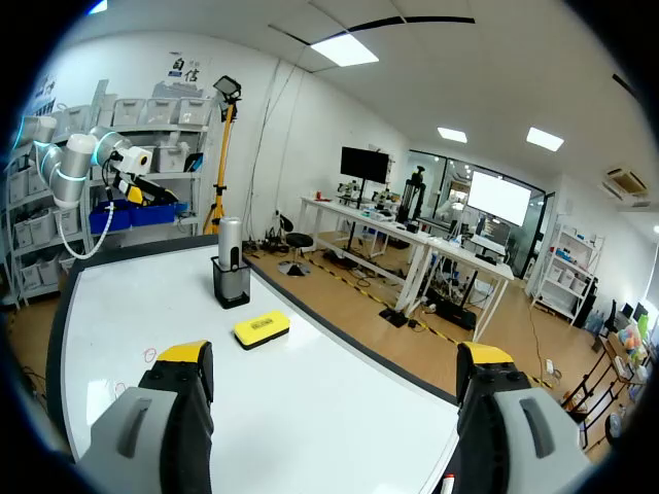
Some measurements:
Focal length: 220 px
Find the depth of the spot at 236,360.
0.31 m
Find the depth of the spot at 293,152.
2.79 m
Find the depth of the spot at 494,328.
1.86 m
